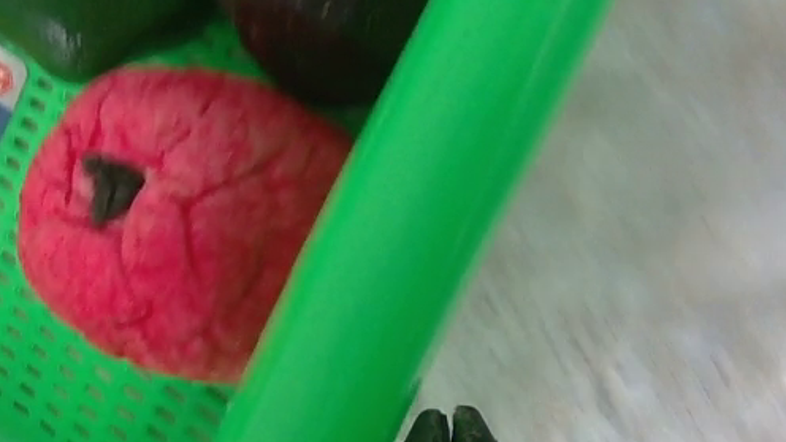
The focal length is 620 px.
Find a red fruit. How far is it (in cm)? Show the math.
Position in the image: (171, 198)
Opposite edges: (100, 345), (230, 76)
Apparent size = sqrt((230 - 100)^2 + (345 - 76)^2) = 299 px
Real size ≈ 6.2 cm
Distance from the camera = focal length * real size / apparent size = 620 * 6.2 / 299 = 12.9 cm
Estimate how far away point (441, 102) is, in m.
0.076
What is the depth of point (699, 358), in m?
0.139
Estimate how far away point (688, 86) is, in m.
0.141
